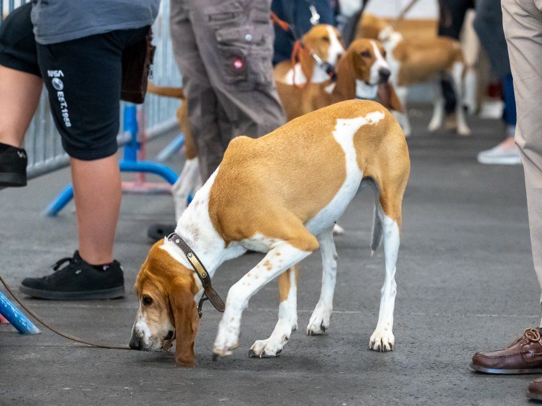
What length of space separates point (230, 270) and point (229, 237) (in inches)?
98.0

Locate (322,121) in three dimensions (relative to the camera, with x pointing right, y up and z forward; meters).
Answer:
(0.15, 0.24, 5.35)

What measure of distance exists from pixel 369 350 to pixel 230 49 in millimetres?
2441

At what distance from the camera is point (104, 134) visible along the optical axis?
6.07 meters

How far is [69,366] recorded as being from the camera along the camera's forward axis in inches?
195

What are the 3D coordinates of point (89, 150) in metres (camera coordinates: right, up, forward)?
(-0.61, 0.17, 6.03)

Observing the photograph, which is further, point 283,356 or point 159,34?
point 159,34

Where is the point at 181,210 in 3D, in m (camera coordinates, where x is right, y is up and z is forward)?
(-0.45, -0.04, 9.09)

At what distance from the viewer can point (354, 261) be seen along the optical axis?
309 inches

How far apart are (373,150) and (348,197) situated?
0.58ft

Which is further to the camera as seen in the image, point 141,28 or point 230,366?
point 141,28

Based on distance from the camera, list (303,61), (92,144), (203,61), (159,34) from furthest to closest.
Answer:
1. (159,34)
2. (303,61)
3. (203,61)
4. (92,144)

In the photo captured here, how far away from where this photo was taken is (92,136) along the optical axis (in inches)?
236

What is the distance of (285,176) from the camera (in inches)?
196

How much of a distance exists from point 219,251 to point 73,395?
0.67 m

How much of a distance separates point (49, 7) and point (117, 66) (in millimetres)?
373

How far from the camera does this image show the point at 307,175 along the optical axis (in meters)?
5.08

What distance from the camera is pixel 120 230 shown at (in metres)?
9.13

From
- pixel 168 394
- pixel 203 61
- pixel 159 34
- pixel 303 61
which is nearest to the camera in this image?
pixel 168 394

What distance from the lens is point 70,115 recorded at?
5.96 meters

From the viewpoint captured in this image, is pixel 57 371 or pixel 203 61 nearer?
pixel 57 371

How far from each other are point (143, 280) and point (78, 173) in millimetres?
1277

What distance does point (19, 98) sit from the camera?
6.40 meters
